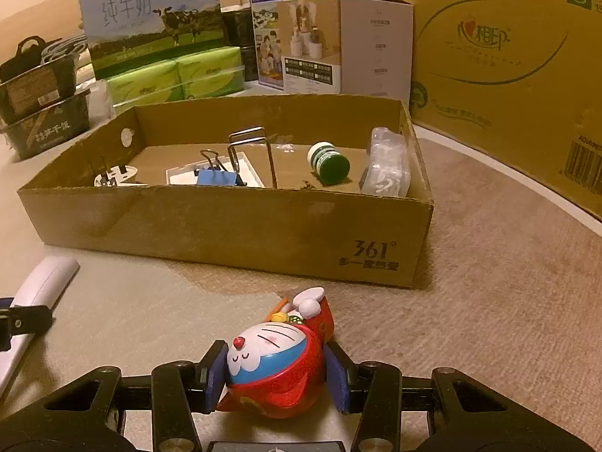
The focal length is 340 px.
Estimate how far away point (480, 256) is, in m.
0.227
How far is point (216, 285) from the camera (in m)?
0.225
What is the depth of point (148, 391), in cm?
8.6
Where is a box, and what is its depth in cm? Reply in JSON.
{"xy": [230, 225], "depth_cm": 20.7}
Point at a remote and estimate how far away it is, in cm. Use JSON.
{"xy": [46, 280], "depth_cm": 21.9}
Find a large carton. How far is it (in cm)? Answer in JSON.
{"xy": [525, 67], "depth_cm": 24.6}
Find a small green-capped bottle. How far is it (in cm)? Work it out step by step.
Pixel: (328, 164)
Edges: (310, 147), (344, 181)
Apparent size = sqrt((344 - 310)^2 + (181 - 147)^2) = 48 px
True size ≈ 4.5 cm
Depth = focal length * true size / apparent size = 340 * 4.5 / 48 = 31.9 cm
